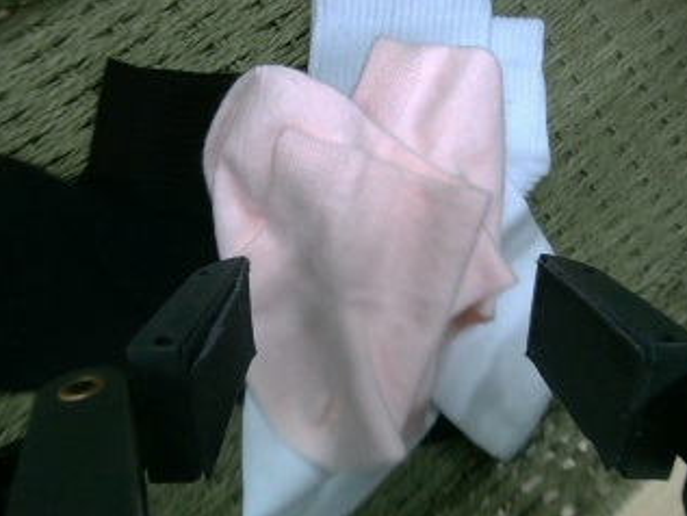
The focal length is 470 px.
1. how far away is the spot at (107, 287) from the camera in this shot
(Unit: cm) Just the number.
15.8
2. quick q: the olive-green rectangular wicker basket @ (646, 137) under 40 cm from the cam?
Yep
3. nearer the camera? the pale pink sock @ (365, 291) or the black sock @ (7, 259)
pale pink sock
